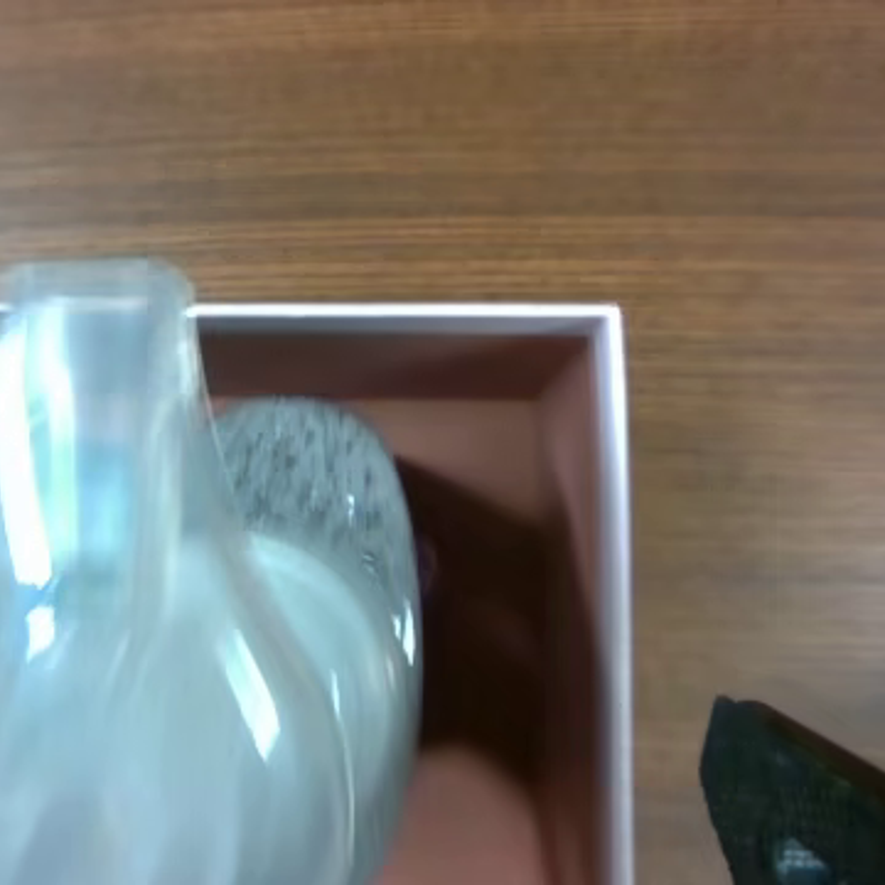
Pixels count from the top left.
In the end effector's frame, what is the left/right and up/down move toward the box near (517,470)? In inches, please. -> Move the gripper 1.5 inches to the right and 1.1 inches down.
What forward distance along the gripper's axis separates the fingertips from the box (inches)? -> 4.9 inches along the approach axis.
